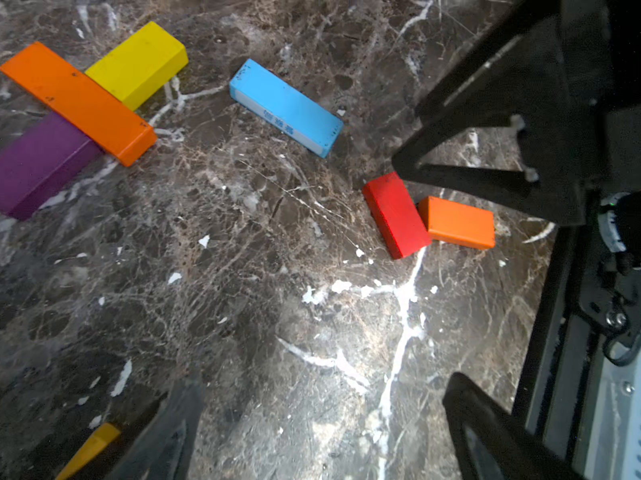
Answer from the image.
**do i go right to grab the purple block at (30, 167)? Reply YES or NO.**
NO

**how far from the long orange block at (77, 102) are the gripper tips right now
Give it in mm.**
213

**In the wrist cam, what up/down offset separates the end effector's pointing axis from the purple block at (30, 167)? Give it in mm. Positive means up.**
49

